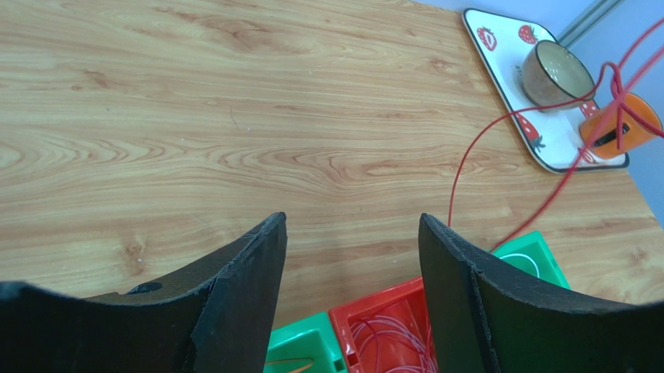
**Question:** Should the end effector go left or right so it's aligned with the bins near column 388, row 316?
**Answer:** Right.

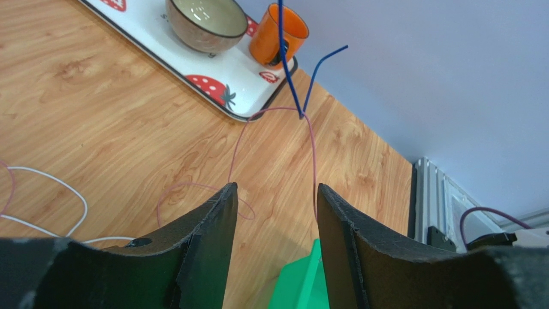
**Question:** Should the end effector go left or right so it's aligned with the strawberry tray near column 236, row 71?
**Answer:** Left.

